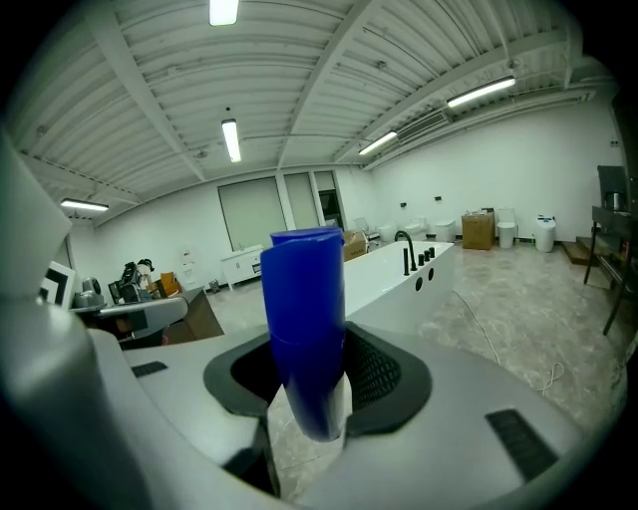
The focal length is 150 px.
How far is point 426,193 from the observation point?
11.381ft

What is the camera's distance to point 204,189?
125.99 inches

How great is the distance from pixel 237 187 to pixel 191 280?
2.667 metres

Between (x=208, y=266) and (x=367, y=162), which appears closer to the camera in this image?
(x=208, y=266)

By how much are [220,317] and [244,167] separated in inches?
135.40

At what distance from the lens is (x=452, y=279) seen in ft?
4.418

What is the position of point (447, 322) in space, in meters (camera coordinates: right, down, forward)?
(1.138, 0.612, 1.027)

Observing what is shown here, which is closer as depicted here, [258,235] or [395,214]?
[258,235]

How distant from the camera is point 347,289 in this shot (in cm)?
151.5

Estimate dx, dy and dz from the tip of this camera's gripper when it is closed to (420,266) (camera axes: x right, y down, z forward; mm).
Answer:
(768, 46, 898)

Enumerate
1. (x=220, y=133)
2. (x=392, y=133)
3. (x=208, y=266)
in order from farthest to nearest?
(x=208, y=266) > (x=392, y=133) > (x=220, y=133)

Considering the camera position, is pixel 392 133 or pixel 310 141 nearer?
pixel 392 133

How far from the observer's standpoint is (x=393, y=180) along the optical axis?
4284 mm

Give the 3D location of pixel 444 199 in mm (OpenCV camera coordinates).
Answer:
(3194, -1369, 3069)

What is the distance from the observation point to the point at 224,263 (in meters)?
3.059

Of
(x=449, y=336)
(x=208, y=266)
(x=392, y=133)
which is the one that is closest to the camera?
(x=449, y=336)

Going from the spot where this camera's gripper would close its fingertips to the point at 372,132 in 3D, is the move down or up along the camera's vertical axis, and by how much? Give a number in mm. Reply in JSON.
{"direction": "up", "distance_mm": 2645}

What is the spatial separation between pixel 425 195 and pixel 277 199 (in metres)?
4.153

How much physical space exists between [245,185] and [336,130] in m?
2.688

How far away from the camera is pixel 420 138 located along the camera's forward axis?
2.660 meters

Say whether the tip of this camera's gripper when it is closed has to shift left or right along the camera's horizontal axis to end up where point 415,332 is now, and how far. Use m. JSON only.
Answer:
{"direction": "right", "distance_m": 0.815}

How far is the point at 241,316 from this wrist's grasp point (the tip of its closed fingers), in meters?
2.363

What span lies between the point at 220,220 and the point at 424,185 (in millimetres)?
5510

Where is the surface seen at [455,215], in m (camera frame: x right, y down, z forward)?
(3.375, -0.935, 2.922)

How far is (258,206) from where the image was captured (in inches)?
153.15

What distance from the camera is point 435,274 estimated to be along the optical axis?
3.626 ft

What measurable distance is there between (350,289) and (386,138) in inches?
132.16
